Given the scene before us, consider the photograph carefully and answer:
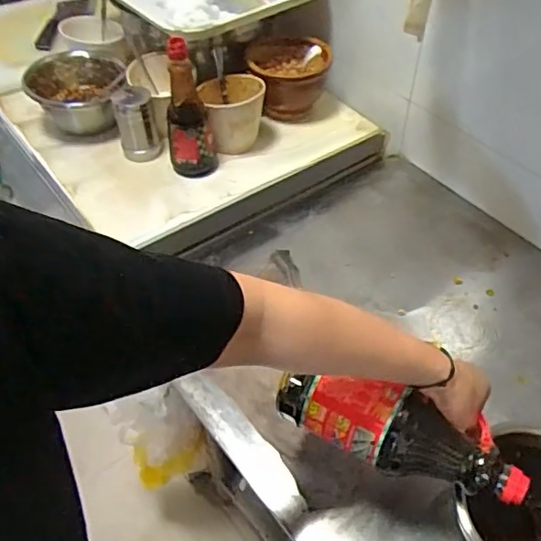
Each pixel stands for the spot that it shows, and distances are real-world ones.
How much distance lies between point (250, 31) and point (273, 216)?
0.333 metres

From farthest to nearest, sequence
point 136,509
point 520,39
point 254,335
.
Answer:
point 136,509 → point 520,39 → point 254,335

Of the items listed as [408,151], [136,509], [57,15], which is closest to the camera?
[408,151]

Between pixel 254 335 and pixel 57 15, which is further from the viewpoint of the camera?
pixel 57 15

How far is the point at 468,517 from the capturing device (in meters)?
0.578

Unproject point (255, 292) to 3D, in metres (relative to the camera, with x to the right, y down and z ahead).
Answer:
(-0.011, 0.016, 0.422)

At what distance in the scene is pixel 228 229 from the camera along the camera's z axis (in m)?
0.894

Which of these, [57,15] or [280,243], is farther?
[57,15]

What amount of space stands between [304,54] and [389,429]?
2.271 feet

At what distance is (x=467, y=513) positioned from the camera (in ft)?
1.903

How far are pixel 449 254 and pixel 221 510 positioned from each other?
2.836ft

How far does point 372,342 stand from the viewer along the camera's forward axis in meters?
0.466

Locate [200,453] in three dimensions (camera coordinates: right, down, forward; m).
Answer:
(-0.138, 0.364, 1.133)

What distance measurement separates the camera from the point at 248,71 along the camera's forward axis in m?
0.966

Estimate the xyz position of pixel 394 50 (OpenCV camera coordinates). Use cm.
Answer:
(20.9, -37.1, 95.3)

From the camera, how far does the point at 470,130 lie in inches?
36.58

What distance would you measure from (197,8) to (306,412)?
2.024 feet

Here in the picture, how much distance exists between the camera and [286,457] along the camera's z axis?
672 mm

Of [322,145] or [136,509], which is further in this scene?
[136,509]

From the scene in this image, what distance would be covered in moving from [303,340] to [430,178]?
2.178 feet

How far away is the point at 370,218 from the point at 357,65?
28.8 centimetres

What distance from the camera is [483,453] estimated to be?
1.761 feet

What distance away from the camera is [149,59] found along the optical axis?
952 millimetres
